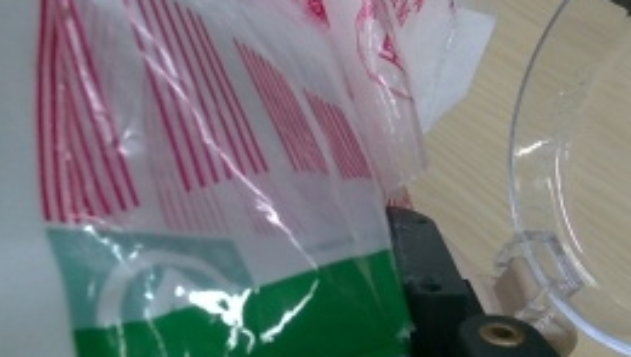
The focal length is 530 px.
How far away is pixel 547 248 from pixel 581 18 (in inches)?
2.06

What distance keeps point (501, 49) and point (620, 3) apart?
0.30 m

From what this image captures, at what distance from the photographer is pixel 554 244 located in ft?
0.40

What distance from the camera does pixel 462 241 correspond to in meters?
0.26

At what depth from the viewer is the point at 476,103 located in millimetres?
343

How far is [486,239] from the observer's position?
0.856 ft

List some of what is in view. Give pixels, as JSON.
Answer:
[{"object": "green band", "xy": [222, 353]}]

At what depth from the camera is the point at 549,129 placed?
5.08 inches

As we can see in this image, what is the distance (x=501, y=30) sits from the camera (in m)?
0.41

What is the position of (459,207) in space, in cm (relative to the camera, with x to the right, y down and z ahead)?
(7.6, 1.5, 27.5)

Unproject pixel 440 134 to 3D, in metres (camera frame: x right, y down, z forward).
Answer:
(0.075, -0.026, 0.317)

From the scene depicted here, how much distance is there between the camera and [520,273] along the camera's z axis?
4.63 inches

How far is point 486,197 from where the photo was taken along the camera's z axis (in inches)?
11.08

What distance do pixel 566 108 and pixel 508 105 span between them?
227mm
